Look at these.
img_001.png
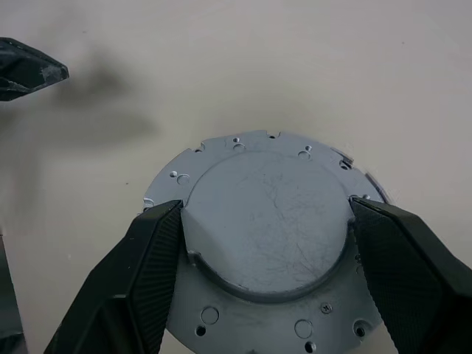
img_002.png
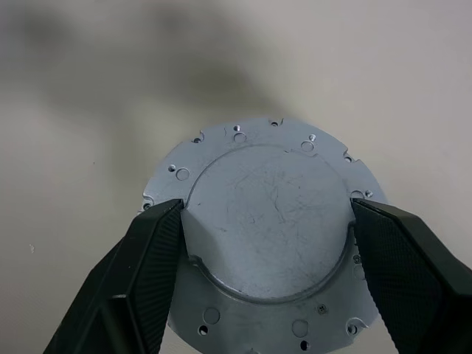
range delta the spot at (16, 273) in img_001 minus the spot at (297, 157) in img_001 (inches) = 1.9
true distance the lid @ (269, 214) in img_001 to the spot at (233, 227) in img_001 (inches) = 0.5
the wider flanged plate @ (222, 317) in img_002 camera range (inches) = 3.3
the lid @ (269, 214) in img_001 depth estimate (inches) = 3.7
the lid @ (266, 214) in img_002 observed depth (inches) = 3.7
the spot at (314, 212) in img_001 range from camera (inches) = 3.7
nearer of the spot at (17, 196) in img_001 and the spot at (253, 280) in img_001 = spot at (253, 280) in img_001
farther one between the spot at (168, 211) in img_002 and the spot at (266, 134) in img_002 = spot at (266, 134) in img_002
